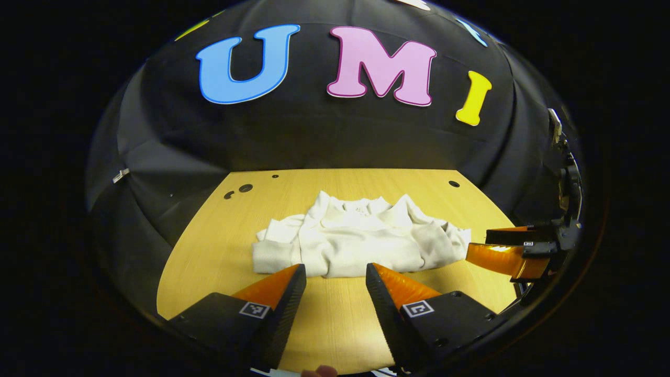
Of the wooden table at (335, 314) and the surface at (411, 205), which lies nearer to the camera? The wooden table at (335, 314) sits closer.
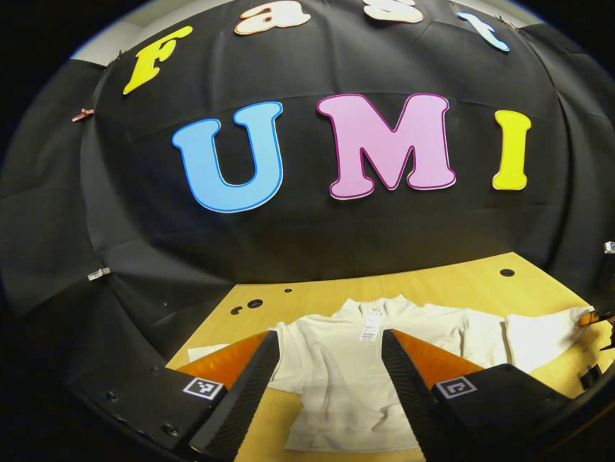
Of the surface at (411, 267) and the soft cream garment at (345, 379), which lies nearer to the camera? The soft cream garment at (345, 379) sits closer.
